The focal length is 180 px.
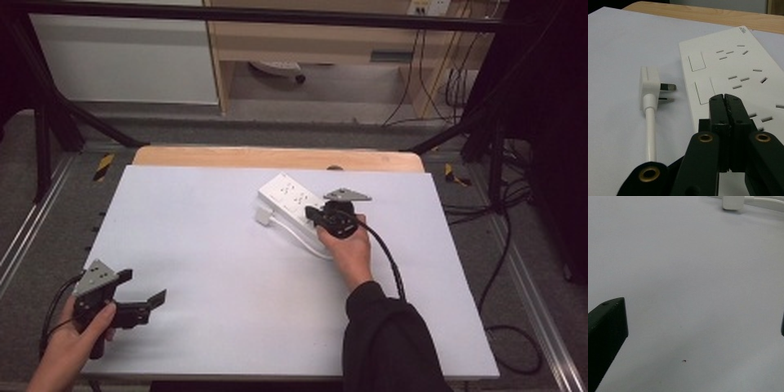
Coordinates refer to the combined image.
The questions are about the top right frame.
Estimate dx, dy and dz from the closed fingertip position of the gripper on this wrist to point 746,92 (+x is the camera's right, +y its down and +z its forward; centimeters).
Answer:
(2.6, -1.1, 2.7)

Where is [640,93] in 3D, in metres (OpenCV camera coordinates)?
(-0.041, -0.004, 0.172)

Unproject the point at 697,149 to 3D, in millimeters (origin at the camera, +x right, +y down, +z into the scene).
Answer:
(4, 18, 64)

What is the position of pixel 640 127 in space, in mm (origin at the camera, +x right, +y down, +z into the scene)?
(-42, 28, 176)

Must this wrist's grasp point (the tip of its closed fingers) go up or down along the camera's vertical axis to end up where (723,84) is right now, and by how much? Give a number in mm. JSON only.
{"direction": "up", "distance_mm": 18}

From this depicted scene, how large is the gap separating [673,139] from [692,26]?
207 millimetres

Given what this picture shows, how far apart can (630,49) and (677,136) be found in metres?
0.189

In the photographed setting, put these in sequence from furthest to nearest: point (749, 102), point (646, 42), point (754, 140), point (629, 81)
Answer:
point (646, 42), point (629, 81), point (749, 102), point (754, 140)

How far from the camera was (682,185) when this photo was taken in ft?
0.164

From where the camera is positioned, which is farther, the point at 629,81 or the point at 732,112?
the point at 629,81

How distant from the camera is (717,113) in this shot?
84mm

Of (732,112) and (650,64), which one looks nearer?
(732,112)

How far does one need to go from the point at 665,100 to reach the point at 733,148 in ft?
0.415

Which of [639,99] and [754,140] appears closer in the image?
[754,140]

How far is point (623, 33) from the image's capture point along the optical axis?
0.339 m

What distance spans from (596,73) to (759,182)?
0.848 ft

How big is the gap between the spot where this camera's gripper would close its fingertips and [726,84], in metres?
0.045

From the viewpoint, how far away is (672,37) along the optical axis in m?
0.285

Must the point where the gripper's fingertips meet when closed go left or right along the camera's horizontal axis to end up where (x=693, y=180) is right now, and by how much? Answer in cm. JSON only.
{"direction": "left", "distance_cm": 2.1}

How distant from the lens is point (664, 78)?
0.715ft

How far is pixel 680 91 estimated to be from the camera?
0.195 meters

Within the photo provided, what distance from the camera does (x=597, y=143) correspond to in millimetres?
177

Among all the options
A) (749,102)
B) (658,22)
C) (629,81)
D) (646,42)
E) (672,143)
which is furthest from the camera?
(658,22)

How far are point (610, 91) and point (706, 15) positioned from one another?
0.820 ft

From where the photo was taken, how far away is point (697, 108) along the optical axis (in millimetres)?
140

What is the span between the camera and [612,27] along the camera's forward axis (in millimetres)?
371
